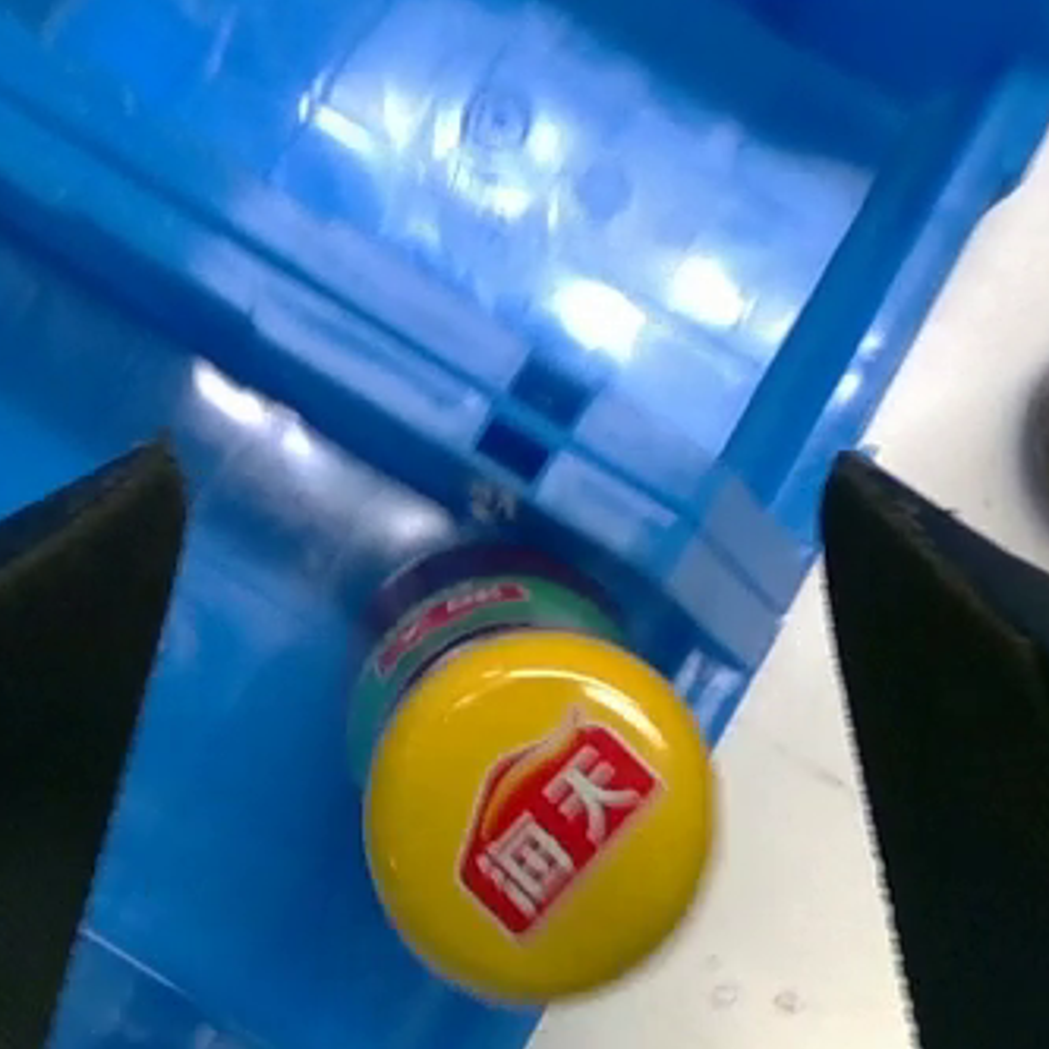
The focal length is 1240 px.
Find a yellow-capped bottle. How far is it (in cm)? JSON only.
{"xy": [537, 773], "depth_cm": 11.1}
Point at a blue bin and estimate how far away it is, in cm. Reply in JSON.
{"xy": [439, 42], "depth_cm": 32.4}
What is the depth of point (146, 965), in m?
0.28
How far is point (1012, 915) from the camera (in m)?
0.09
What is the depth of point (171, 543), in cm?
15.0
